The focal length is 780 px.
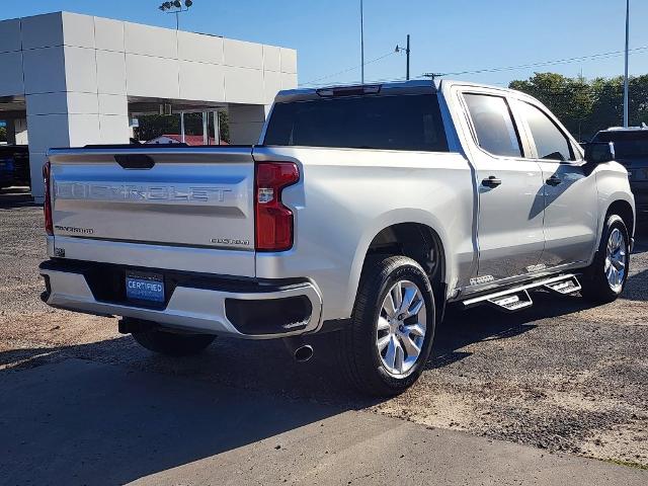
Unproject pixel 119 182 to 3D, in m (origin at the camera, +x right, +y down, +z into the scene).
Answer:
(-1.22, -0.36, 4.68)

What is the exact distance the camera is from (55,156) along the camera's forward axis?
16.8 feet

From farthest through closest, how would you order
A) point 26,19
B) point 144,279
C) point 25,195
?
point 25,195 > point 26,19 > point 144,279

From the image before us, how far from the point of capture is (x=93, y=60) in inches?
995

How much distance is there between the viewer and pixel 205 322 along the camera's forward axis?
4.27 meters

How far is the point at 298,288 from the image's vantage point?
4.21 metres

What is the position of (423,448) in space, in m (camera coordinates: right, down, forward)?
(0.52, 1.08, 4.12)

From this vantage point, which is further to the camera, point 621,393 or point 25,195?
point 25,195

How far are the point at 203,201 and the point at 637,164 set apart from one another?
1040 centimetres

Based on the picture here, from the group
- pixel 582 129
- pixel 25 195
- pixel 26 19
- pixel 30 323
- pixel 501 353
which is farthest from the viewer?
pixel 582 129

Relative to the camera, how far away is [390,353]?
16.1ft

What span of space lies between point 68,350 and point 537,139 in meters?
4.27

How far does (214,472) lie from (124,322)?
1.48 meters

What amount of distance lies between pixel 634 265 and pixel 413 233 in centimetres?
601

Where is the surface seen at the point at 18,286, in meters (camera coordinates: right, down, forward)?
(-3.58, 0.51, 9.20)

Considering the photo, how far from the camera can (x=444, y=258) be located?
212 inches

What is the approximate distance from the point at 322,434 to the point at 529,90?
71845 mm

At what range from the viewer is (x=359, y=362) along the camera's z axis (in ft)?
15.4

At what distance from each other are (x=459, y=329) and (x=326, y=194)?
2.87 metres

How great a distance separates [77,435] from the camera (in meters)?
4.38

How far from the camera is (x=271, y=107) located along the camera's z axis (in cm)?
682

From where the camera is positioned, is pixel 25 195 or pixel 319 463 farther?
pixel 25 195

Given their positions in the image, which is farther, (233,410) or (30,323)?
(30,323)
